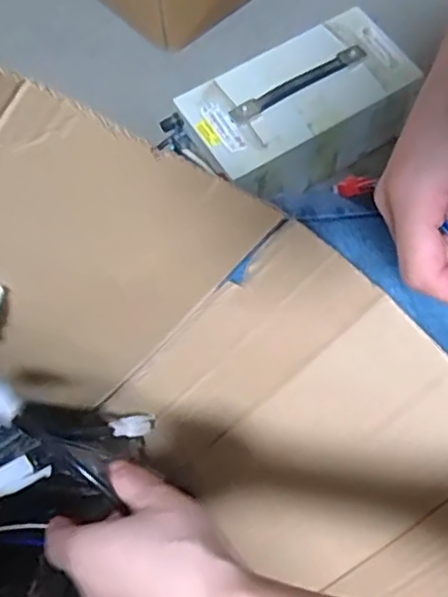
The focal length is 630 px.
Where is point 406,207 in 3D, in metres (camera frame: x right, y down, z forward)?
(0.073, -0.036, 0.248)

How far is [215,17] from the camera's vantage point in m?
1.004

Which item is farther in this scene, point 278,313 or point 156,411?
point 156,411

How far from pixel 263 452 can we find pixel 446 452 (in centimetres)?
12.3

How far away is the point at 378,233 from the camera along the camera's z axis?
16.39 inches

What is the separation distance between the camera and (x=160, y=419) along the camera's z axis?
450mm

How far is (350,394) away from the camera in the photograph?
0.418 m

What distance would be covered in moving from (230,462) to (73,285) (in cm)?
18.3

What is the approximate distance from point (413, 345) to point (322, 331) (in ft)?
0.189

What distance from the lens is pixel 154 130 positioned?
1.151 metres

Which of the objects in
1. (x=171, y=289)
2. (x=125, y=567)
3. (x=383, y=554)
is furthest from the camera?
(x=383, y=554)

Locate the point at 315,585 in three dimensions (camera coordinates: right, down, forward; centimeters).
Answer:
(6.3, 20.0, 44.3)

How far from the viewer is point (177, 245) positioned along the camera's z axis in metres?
0.355

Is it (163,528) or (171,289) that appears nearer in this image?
(163,528)

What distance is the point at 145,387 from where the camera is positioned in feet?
1.429

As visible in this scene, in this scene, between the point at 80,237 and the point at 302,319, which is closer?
the point at 80,237

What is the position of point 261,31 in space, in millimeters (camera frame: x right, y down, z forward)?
(69, -484, 1124)

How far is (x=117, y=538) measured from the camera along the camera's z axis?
27.0cm

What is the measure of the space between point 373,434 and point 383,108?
1.742ft

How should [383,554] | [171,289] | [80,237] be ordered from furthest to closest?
1. [383,554]
2. [171,289]
3. [80,237]

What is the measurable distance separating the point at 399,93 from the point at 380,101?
32 millimetres

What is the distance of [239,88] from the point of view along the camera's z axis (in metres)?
0.804

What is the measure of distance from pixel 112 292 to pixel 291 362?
0.130 m
